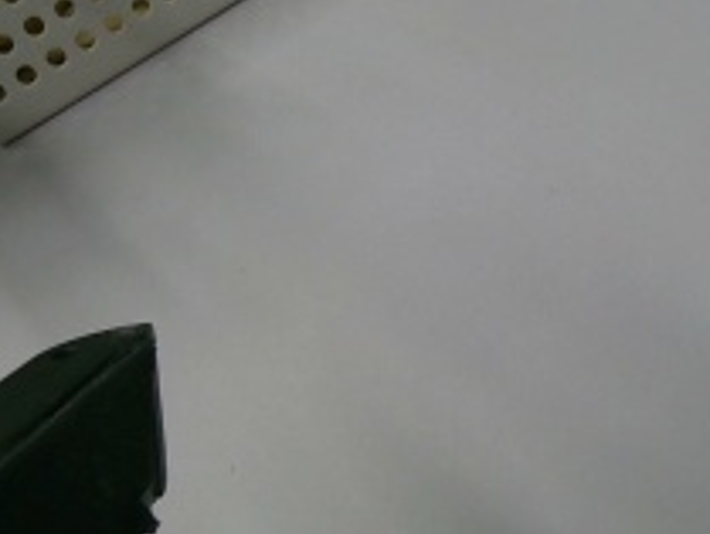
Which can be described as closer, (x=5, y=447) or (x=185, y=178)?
(x=5, y=447)

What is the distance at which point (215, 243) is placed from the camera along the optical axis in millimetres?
266

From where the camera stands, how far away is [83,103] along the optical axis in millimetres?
366

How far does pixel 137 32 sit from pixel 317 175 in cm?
14.8

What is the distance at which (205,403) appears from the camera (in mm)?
219

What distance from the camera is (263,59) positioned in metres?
0.344

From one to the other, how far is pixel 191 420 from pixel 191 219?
0.291ft

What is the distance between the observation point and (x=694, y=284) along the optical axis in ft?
0.621

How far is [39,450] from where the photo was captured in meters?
0.067

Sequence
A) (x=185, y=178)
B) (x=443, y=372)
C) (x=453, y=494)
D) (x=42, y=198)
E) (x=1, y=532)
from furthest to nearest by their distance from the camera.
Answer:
(x=42, y=198) → (x=185, y=178) → (x=443, y=372) → (x=453, y=494) → (x=1, y=532)

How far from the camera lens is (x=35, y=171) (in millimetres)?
337

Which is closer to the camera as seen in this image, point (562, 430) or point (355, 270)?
point (562, 430)

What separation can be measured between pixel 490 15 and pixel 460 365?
0.176 metres

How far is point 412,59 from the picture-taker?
305 millimetres

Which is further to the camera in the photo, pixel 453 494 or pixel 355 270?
pixel 355 270

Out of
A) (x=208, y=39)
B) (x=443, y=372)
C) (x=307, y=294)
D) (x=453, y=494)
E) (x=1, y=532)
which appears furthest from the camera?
(x=208, y=39)

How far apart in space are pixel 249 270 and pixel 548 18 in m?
0.158

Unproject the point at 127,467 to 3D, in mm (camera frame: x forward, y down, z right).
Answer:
(81, 21, -24)

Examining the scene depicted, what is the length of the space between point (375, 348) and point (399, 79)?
5.15 inches

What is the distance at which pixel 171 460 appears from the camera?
0.209 meters

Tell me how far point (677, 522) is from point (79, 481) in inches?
5.05

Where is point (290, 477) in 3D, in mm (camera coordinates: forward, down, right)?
(193, 55, -16)

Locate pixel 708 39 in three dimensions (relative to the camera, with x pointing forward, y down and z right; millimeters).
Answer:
(255, -82, 127)
